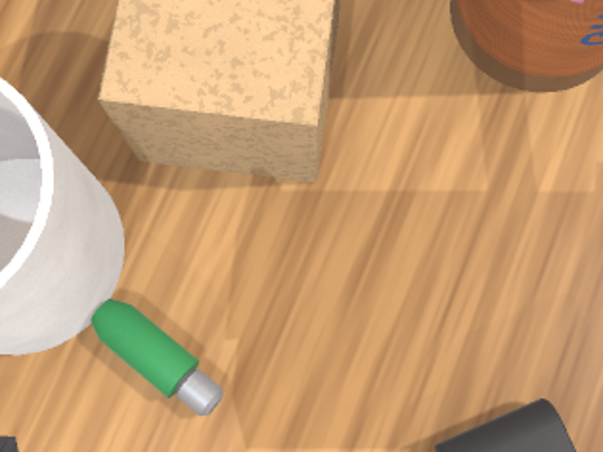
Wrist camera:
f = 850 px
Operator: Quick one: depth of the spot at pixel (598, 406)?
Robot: about 11.6 inches
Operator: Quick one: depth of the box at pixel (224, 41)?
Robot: about 10.3 inches
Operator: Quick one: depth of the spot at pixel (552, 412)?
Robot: about 10.8 inches
